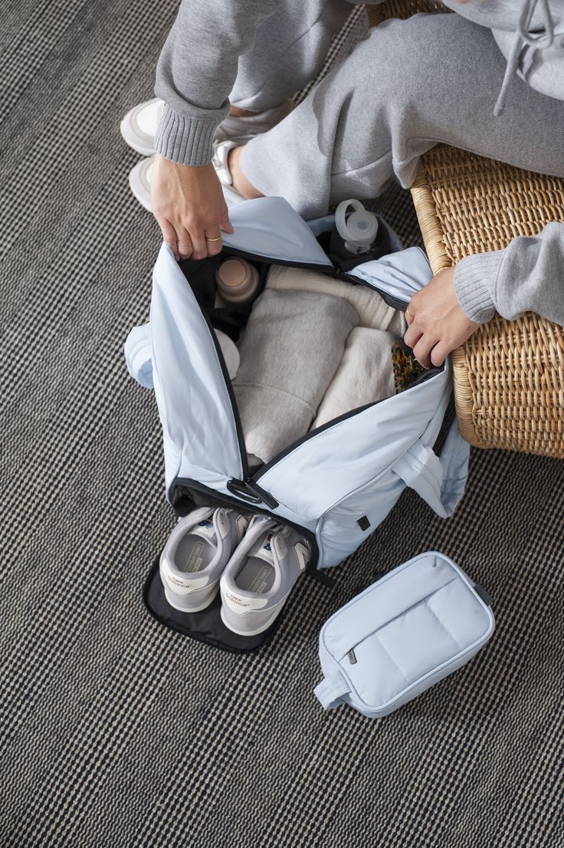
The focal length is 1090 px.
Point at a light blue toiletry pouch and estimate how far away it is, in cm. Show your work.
Location: (403, 636)
Opposite edges: (318, 697), (476, 583)
Size in the image = √((476 − 318)² + (697 − 583)²) = 195 px
Actual size ≈ 26.2 cm
Distance = focal length × actual size ÷ size in the image = 1090 × 26.2 ÷ 195 = 146.5 cm
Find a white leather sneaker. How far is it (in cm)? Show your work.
Location: (261, 576)
Opposite edges: (236, 632), (284, 526)
Size in the image = √((284 − 236)² + (632 − 526)²) = 116 px
Actual size ≈ 15.8 cm
Distance = focal length × actual size ÷ size in the image = 1090 × 15.8 ÷ 116 = 148.5 cm
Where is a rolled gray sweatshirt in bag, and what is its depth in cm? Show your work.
Location: (287, 366)
Opposite edges: (255, 455), (315, 293)
Size in the image = √((315 − 255)² + (455 − 293)²) = 173 px
Actual size ≈ 22.5 cm
Distance = focal length × actual size ÷ size in the image = 1090 × 22.5 ÷ 173 = 141.8 cm
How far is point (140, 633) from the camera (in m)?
1.555
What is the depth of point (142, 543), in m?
1.581
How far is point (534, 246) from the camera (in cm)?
123.9
